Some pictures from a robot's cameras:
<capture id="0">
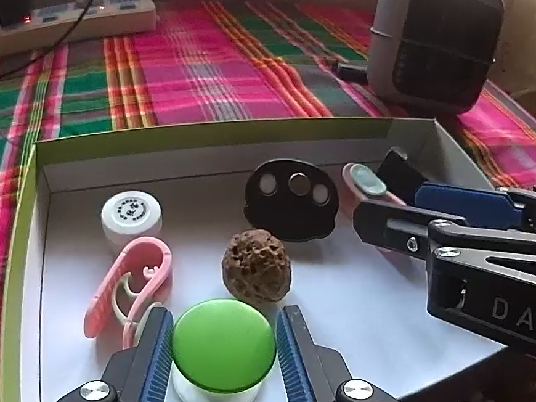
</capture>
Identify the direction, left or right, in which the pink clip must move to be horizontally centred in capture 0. Right
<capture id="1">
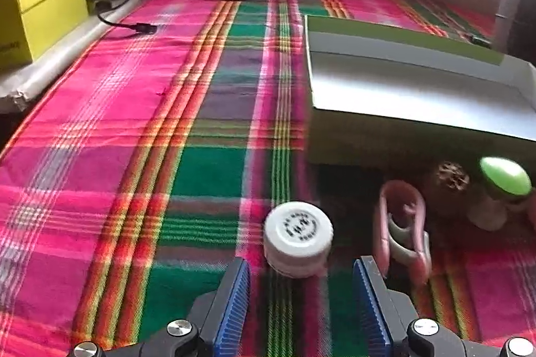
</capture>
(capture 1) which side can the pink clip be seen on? Right
